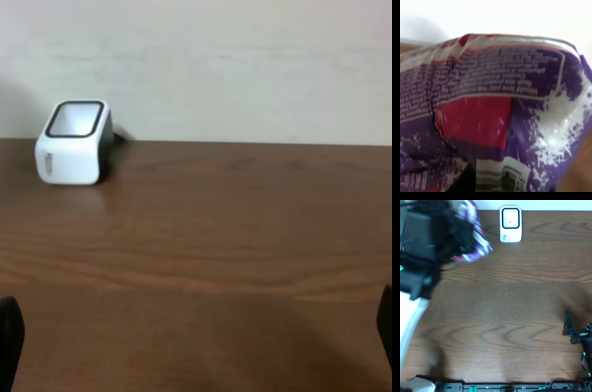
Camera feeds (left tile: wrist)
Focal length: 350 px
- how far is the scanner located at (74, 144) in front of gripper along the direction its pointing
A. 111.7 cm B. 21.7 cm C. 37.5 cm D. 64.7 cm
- C
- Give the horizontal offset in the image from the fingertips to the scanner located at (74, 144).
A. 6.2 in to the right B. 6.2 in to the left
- B
